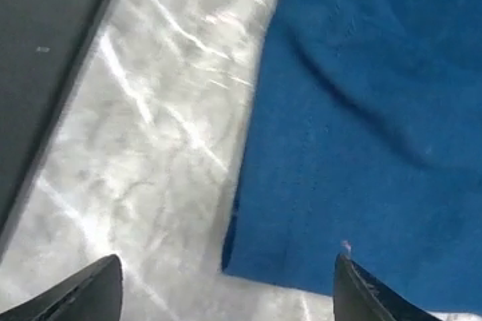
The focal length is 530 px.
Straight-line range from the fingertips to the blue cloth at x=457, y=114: 9.8 cm.
